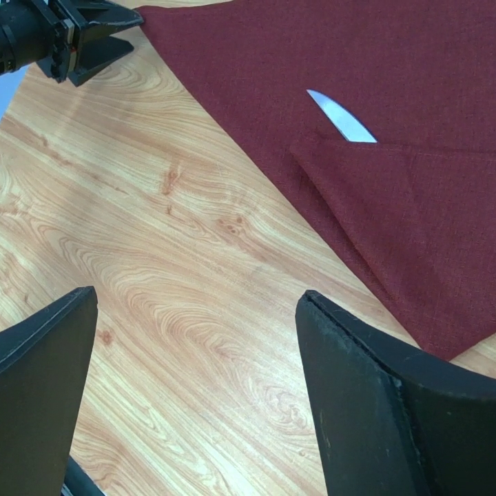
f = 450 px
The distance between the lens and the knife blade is 37.3 centimeters.
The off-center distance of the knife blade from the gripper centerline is 12.2 centimeters to the right.
